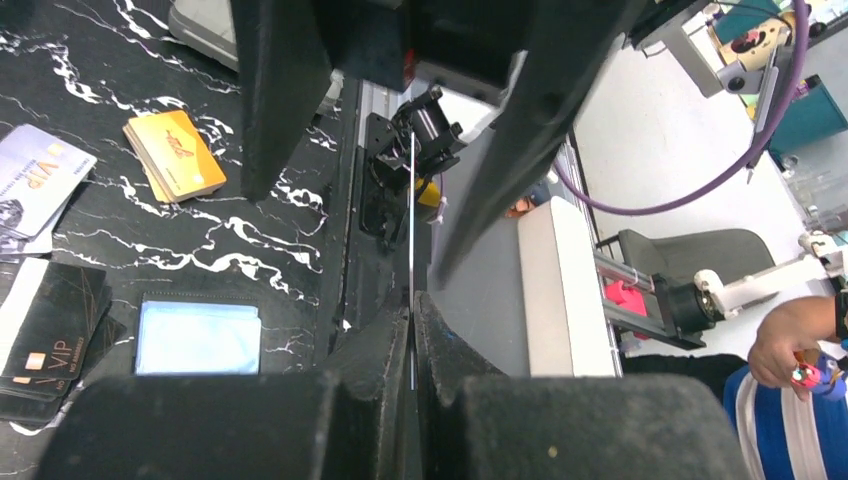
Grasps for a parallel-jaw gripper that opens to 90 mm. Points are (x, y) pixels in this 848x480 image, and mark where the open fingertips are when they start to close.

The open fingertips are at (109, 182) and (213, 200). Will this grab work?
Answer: No

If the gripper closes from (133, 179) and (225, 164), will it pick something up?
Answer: Yes

